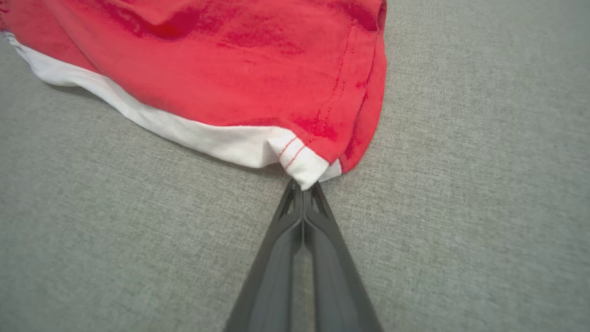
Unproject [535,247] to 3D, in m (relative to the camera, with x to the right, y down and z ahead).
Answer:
(0.093, 0.032, 0.086)

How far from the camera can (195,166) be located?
0.117 metres

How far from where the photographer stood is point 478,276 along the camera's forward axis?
8.3 centimetres

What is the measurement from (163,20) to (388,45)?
0.158m

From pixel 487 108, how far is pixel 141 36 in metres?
0.227

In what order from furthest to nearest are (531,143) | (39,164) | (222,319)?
(39,164) > (531,143) > (222,319)

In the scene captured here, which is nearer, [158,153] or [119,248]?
[119,248]

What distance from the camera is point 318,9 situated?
14.9 cm

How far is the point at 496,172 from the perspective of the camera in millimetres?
102

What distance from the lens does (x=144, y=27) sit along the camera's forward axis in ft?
0.539

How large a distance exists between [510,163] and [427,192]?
1.73 inches

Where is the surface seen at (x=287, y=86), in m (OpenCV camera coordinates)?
(-0.004, -0.047, 0.136)

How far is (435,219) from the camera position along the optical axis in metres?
0.095

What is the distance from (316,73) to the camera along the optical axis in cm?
13.8

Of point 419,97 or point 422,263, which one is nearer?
point 422,263

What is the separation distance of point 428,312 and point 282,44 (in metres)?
0.157

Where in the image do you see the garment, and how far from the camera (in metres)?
(228,66), 0.146 metres

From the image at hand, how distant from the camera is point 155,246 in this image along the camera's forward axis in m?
0.101
